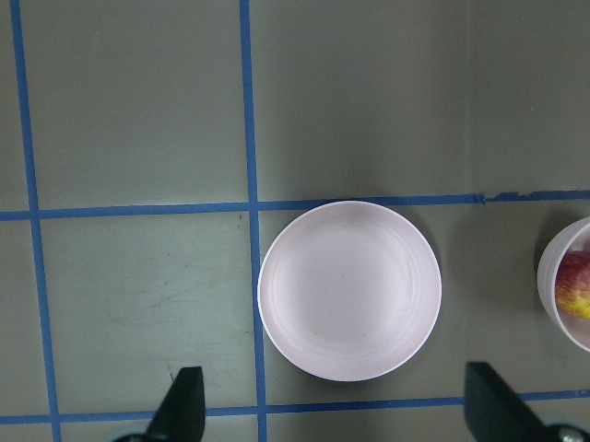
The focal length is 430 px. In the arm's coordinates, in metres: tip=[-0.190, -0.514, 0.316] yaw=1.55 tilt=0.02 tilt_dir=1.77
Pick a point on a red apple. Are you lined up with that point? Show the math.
Red apple: pixel (572, 281)
Where the gripper would land: (302, 245)
Gap right in the image ≈ 0.272 m
Gap up in the image ≈ -0.032 m
Image right, in the arm's axes = (cos(yaw), sin(yaw)) = (cos(1.55), sin(1.55)) = (0.021, 1.000)
Image up, in the arm's axes = (-sin(yaw), cos(yaw)) = (-1.000, 0.021)
Move = gap right × image right + gap up × image up = 0.272 × (0.021, 1.000) + (-0.032) × (-1.000, 0.021) = (0.038, 0.271) m
New position = tip + move = (-0.190, -0.514) + (0.038, 0.271) = (-0.152, -0.243) m
Distance to move = √(0.038² + 0.271²) = 0.274 m
Lined up (within 0.02 m)? 0.274 ≥ 0.02, so no
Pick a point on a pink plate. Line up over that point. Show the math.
Pink plate: pixel (348, 280)
Where the gripper would land: (302, 245)
Gap right in the image ≈ 0.052 m
Gap up in the image ≈ -0.041 m
Image right, in the arm's axes = (cos(yaw), sin(yaw)) = (cos(1.55), sin(1.55)) = (0.021, 1.000)
Image up, in the arm's axes = (-sin(yaw), cos(yaw)) = (-1.000, 0.021)
Move = gap right × image right + gap up × image up = 0.052 × (0.021, 1.000) + (-0.041) × (-1.000, 0.021) = (0.042, 0.051) m
New position = tip + move = (-0.190, -0.514) + (0.042, 0.051) = (-0.148, -0.463) m
Distance to move = √(0.042² + 0.051²) = 0.066 m
Lined up already (within 0.02 m)? 0.066 ≥ 0.02, so no
